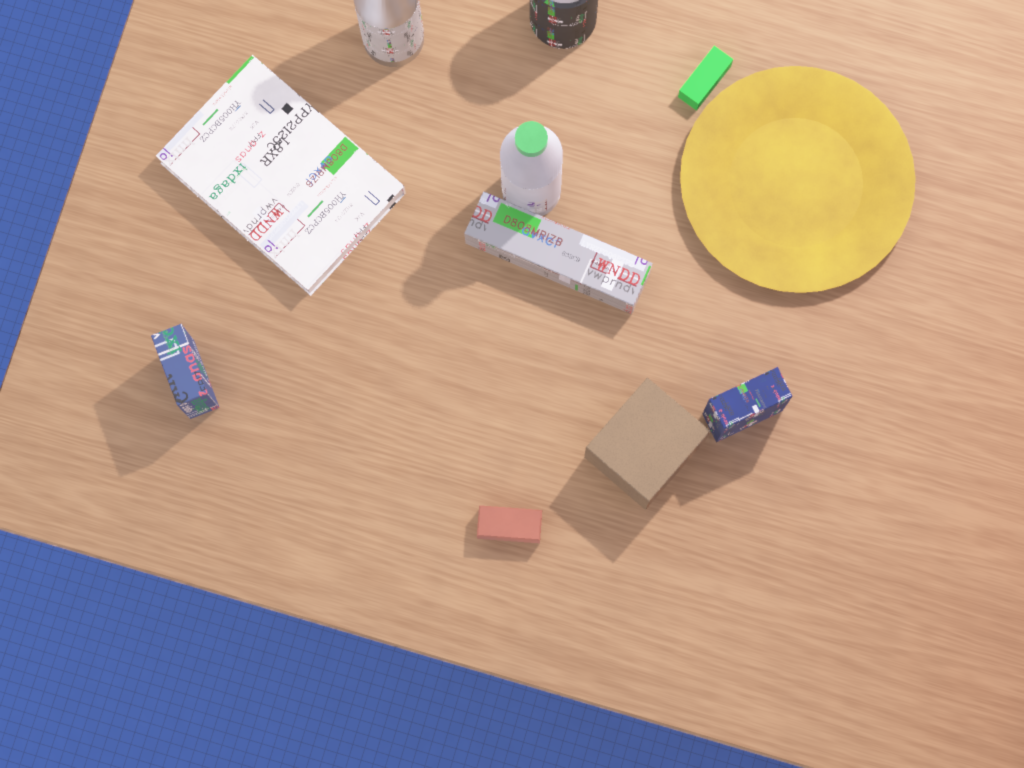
**Question:** How far back from the lens is the box seen at (185, 371)?
**Answer:** Roughly 1.97 m

**Question:** I'd like the distance from the camera to the block seen at (705, 78).
**Answer:** Roughly 2.08 m

**Question:** The plate seen at (797, 179) and the box seen at (185, 371): distance?
**Answer:** Roughly 0.62 m

**Question:** Please report the distance between the lens and pixel (579, 235).
**Answer:** Roughly 2.03 m

**Question:** What is the true 3D distance from pixel (876, 617) to pixel (348, 215)?
**Answer:** Roughly 0.64 m

**Question:** Distance between pixel (538, 167) and the block seen at (705, 78) please
**Answer:** Roughly 0.24 m

**Question:** Compute the depth of the plate seen at (797, 179) in camera coordinates.
**Answer:** Roughly 2.08 m

